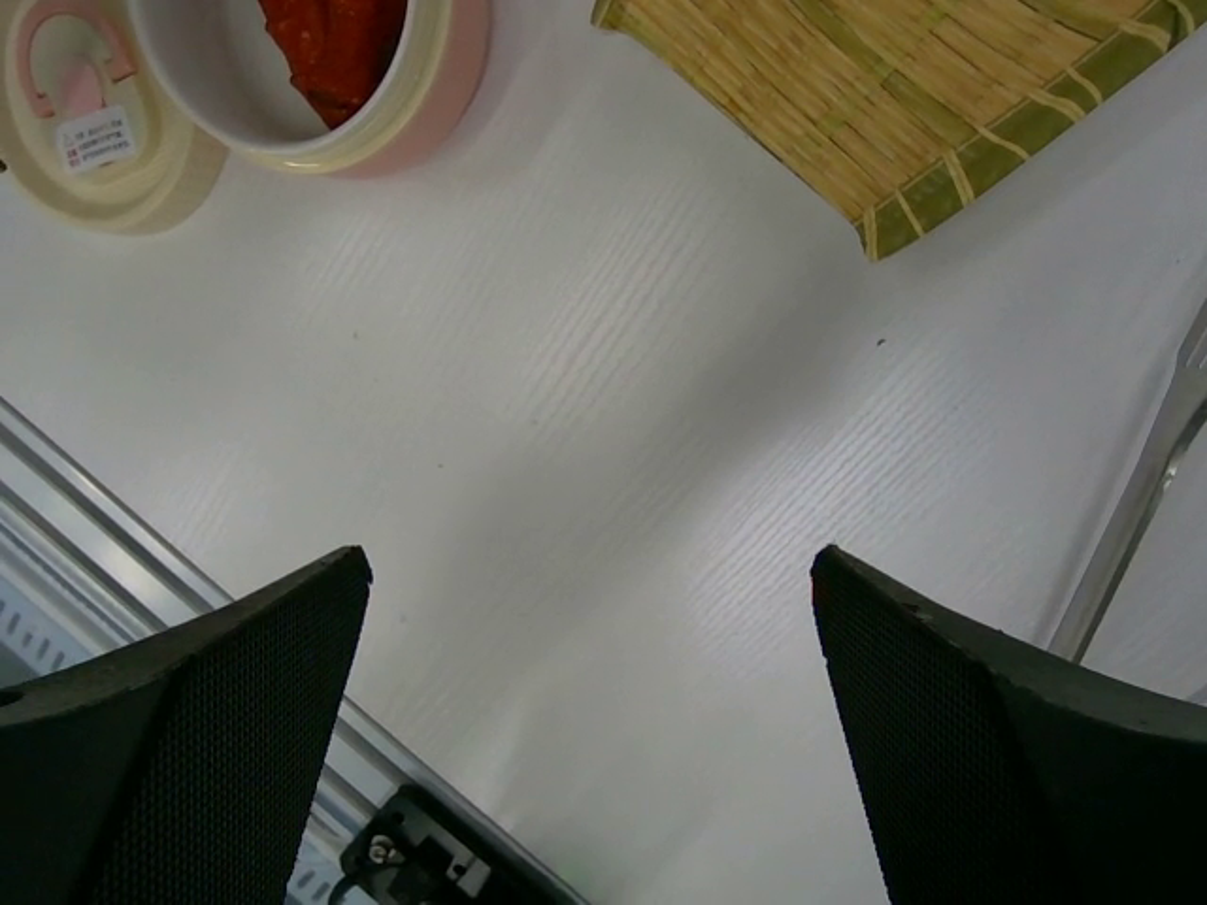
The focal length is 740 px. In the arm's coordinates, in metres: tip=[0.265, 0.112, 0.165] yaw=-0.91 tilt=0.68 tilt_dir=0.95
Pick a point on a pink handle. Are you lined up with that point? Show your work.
Pink handle: at (119, 66)
Going straight down, the gripper lands at: (675, 425)
Gap right in the image ≈ -0.230 m
Gap up in the image ≈ 0.139 m
Image right, in the arm's axes = (cos(yaw), sin(yaw)) = (cos(-0.91), sin(-0.91)) = (0.614, -0.790)
Image up, in the arm's axes = (-sin(yaw), cos(yaw)) = (0.790, 0.614)
Move = gap right * image right + gap up * image up = -0.230 * (0.614, -0.790) + 0.139 * (0.790, 0.614) = (-0.031, 0.267) m
Target = tip + move = (0.265, 0.112) + (-0.031, 0.267) = (0.234, 0.379) m
Length of the move = sqrt((-0.031)^2 + 0.267^2) = 0.269 m
Lined up (within 0.02 m)? 0.269 >= 0.02, so no
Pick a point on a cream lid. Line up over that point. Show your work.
Cream lid: at (99, 146)
Going straight down, the gripper lands at: (675, 425)
Gap right in the image ≈ -0.244 m
Gap up in the image ≈ 0.110 m
Image right, in the arm's axes = (cos(yaw), sin(yaw)) = (cos(-0.91), sin(-0.91)) = (0.614, -0.790)
Image up, in the arm's axes = (-sin(yaw), cos(yaw)) = (0.790, 0.614)
Move = gap right * image right + gap up * image up = -0.244 * (0.614, -0.790) + 0.110 * (0.790, 0.614) = (-0.063, 0.260) m
Target = tip + move = (0.265, 0.112) + (-0.063, 0.260) = (0.202, 0.372) m
Length of the move = sqrt((-0.063)^2 + 0.260^2) = 0.268 m
Already lined up (within 0.02 m)? 0.268 >= 0.02, so no
